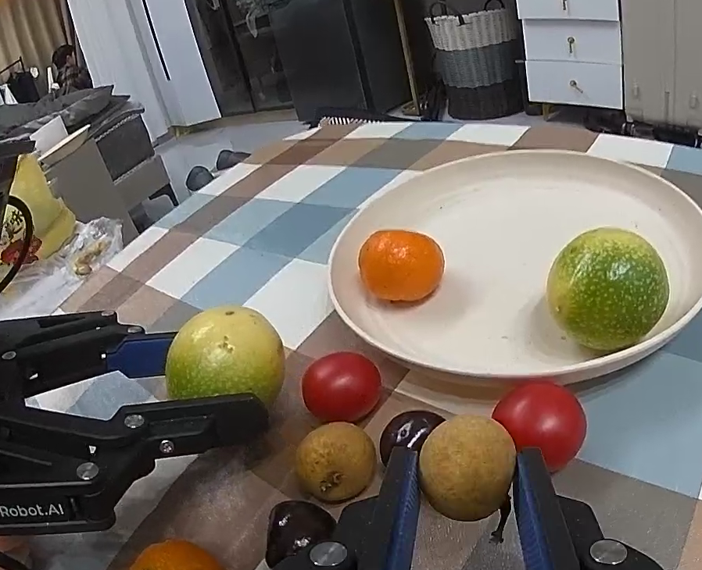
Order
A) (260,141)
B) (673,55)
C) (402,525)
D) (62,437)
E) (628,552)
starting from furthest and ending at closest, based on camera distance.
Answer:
1. (260,141)
2. (673,55)
3. (62,437)
4. (402,525)
5. (628,552)

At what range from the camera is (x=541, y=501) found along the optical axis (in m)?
0.08

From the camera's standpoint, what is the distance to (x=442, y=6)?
176.5cm

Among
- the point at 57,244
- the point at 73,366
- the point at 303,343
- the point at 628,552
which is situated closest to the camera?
the point at 628,552

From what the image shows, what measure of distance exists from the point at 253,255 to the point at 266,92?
2662 mm

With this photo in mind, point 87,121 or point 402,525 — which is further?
point 87,121

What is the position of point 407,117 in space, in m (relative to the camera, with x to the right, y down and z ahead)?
(0.226, -0.760, 2.074)

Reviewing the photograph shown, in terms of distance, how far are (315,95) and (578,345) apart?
235.6 cm

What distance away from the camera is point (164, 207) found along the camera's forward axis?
205.2 cm

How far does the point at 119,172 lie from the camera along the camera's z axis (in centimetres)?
176.8

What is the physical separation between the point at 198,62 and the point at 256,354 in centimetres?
331.3

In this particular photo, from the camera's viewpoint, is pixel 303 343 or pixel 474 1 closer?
pixel 303 343

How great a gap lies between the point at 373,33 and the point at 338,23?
0.17 metres

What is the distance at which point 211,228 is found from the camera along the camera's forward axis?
0.44 m

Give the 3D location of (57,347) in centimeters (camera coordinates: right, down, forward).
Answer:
(-13.2, 2.2, 18.3)

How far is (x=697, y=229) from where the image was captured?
8.17 inches

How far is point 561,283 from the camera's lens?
181mm

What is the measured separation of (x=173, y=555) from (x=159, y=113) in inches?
157.22

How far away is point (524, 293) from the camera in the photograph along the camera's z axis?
0.780ft

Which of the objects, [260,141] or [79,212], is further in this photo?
[260,141]

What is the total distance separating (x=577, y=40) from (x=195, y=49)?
2.47 meters

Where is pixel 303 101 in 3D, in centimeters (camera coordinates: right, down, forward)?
(-28.3, -96.0, 239.1)

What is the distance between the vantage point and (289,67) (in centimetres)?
231.0
